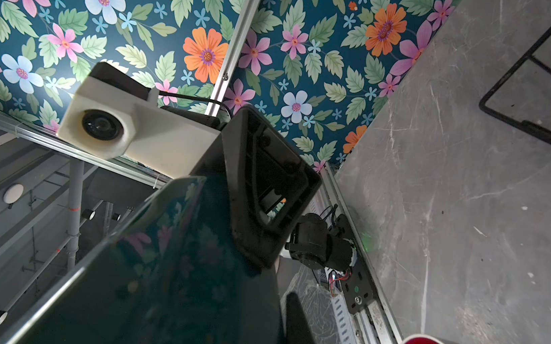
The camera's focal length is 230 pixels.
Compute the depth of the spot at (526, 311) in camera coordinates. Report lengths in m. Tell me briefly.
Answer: 0.233 m from the camera.
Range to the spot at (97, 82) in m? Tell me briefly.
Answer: Looks like 0.130 m.
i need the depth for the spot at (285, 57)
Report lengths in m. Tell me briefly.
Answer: Roughly 0.588 m.
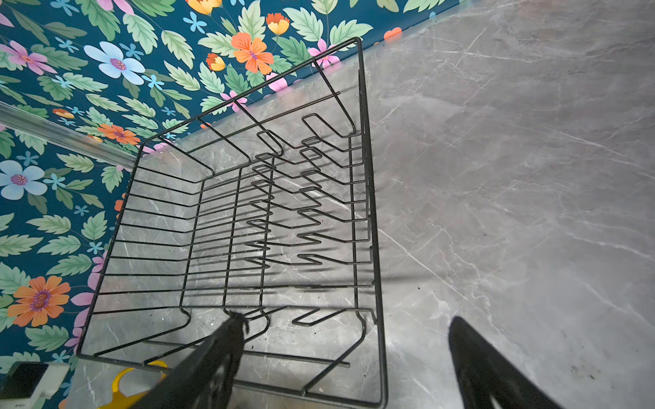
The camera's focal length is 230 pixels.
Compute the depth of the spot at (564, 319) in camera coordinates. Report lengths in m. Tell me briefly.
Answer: 0.206 m from the camera.
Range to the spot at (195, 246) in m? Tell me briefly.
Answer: Looks like 0.460 m.
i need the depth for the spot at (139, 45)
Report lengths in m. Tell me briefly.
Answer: Roughly 0.423 m.
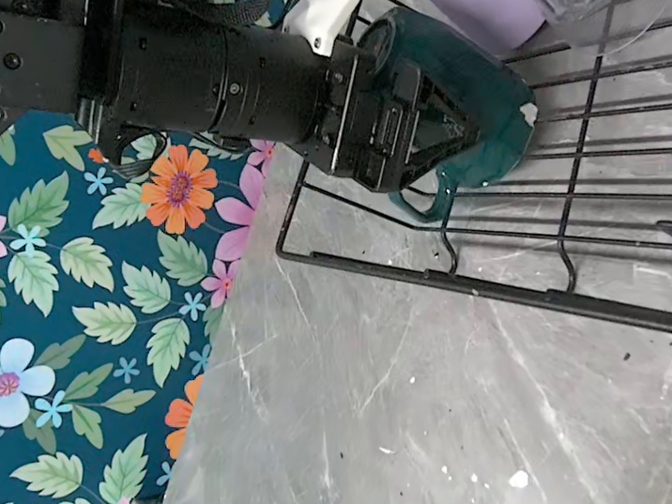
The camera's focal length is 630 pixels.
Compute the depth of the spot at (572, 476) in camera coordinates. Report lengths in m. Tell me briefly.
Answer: 0.347 m from the camera.
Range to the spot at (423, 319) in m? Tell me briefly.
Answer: Looks like 0.482 m.
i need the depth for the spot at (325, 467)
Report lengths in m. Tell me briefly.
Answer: Roughly 0.531 m.
